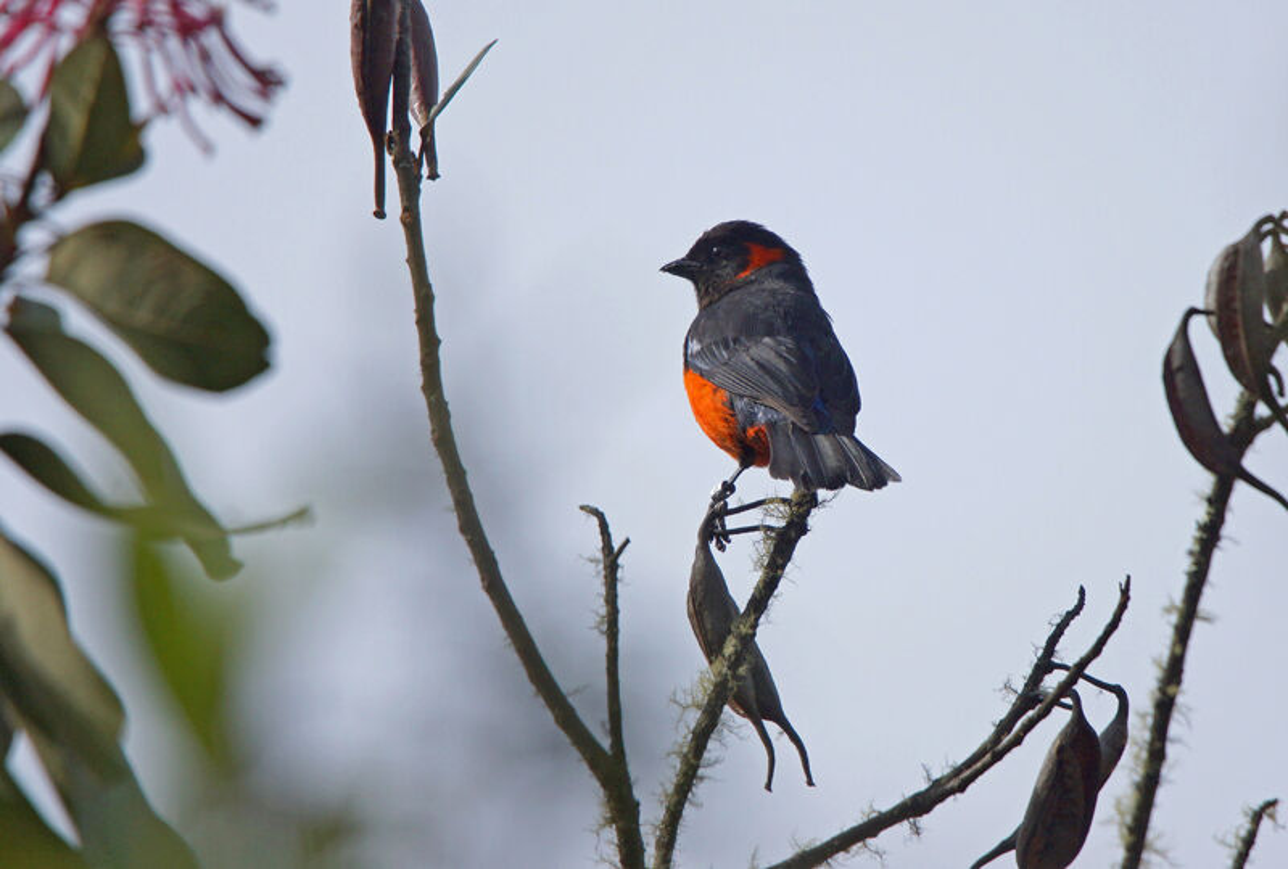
Q1. Which is the far one, the dried seed pod @ (754,671) or the green leaf @ (185,644)?
A1. dried seed pod

Q2. 3.7 cm wide hole, the dried seed pod @ (754,671) pass or not
A2. yep

Q3. What does the dried seed pod @ (754,671) measure lengthwise? Answer in centimeters. No need to be exact.
A3. 12

Q4. Distance from the dried seed pod @ (754,671) to the green leaf @ (185,644)? Answer in centimeters. No need to be exact.
A4. 37

